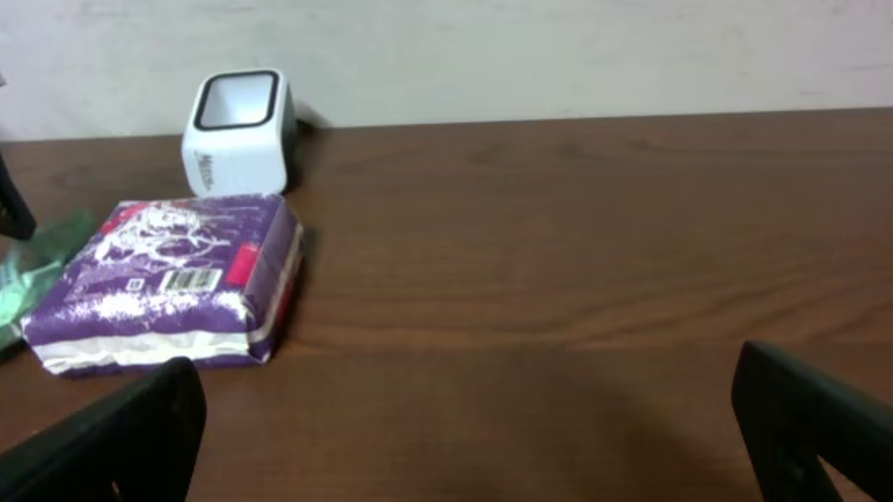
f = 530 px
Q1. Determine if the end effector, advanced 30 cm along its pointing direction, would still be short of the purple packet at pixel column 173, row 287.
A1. no

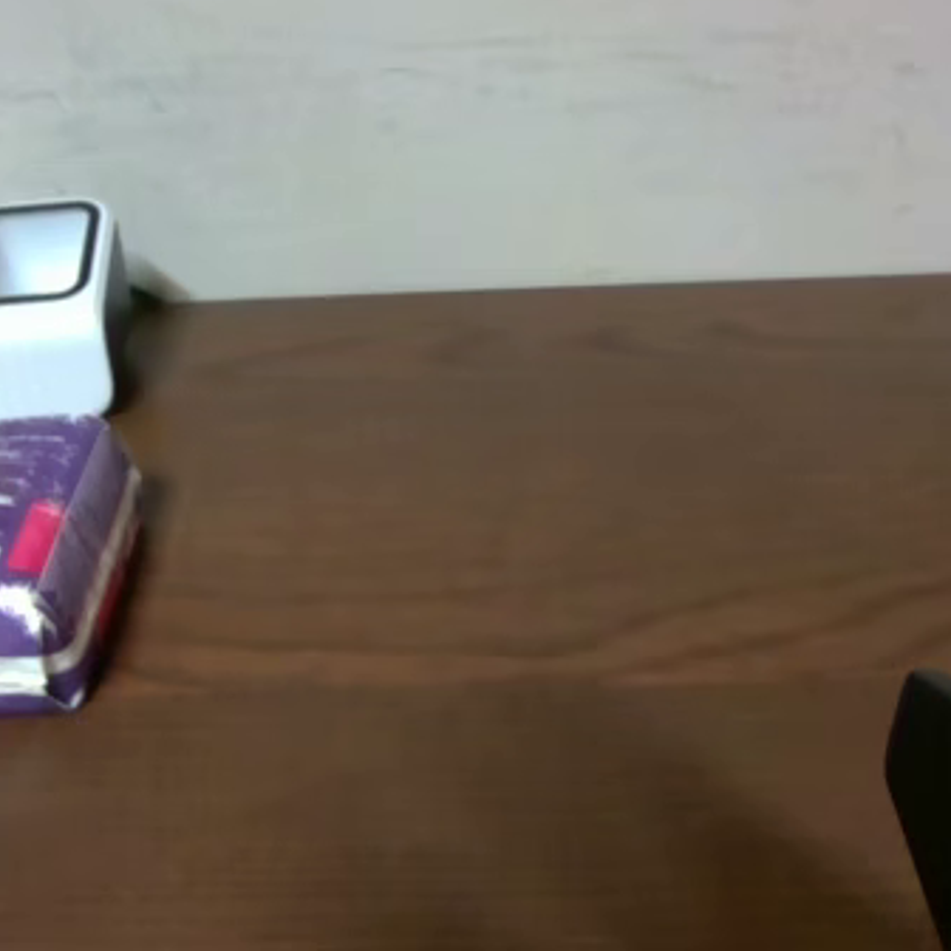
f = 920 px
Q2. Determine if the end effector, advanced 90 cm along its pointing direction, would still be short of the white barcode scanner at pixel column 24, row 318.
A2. no

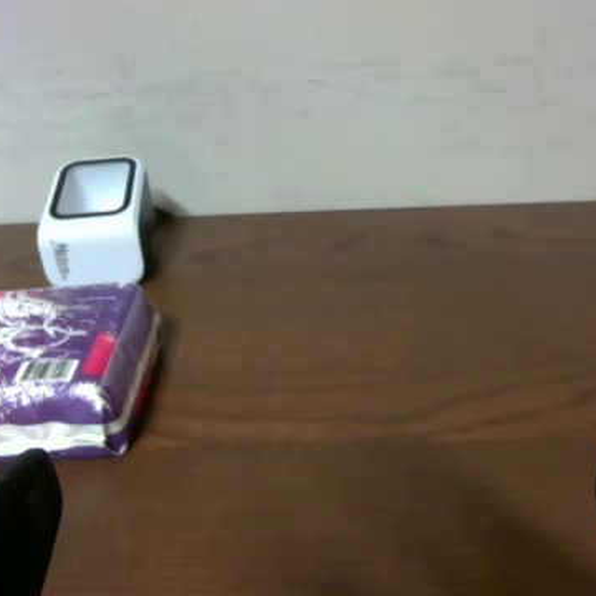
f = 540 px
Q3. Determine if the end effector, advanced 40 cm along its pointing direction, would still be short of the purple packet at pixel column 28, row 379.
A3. no

